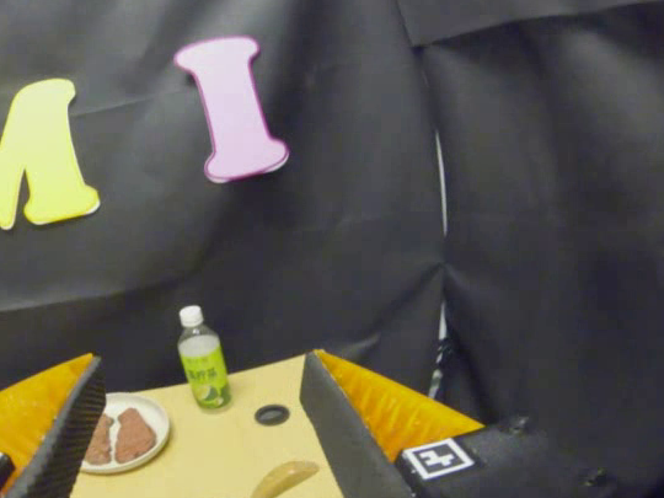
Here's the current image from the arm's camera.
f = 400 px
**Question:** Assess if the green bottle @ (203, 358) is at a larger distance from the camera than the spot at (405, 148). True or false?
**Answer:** False.

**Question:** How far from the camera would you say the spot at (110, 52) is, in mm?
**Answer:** 609 millimetres.

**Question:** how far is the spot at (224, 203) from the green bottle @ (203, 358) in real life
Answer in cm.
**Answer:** 36 centimetres.

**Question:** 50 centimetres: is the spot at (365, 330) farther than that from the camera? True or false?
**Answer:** True.

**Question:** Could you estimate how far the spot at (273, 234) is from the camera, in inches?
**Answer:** 32 inches.

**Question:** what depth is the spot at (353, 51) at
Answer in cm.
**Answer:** 79 centimetres.

